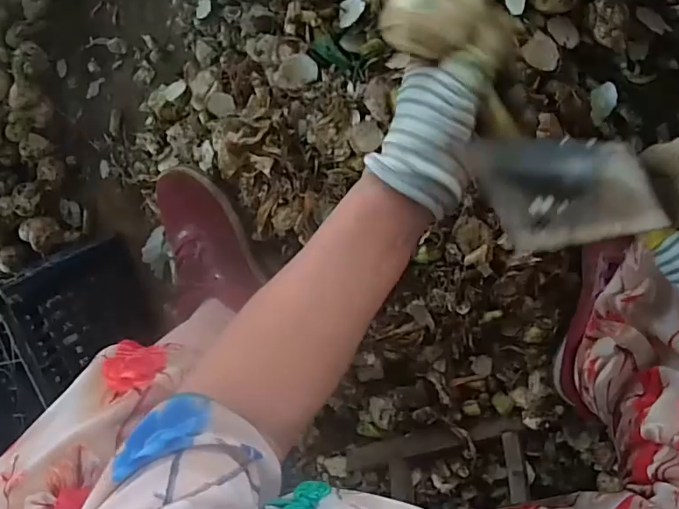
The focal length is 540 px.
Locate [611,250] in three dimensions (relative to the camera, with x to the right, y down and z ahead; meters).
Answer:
(0.265, -0.009, 0.476)

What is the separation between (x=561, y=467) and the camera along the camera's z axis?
583 mm

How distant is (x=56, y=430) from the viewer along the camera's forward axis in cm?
37.1

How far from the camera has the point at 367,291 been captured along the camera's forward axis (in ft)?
1.056

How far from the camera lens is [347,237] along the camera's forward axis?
31.0 centimetres

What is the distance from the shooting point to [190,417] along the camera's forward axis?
27.6 centimetres

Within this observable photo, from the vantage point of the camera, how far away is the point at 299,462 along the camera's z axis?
70.2cm

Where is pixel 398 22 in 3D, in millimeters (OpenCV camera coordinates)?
(35, -131, 283)

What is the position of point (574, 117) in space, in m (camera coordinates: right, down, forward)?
(0.227, -0.134, 0.473)

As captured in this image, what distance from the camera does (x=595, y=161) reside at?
246 mm

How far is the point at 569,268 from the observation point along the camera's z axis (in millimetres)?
533

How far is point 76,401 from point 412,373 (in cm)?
37.5

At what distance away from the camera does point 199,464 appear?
254 mm
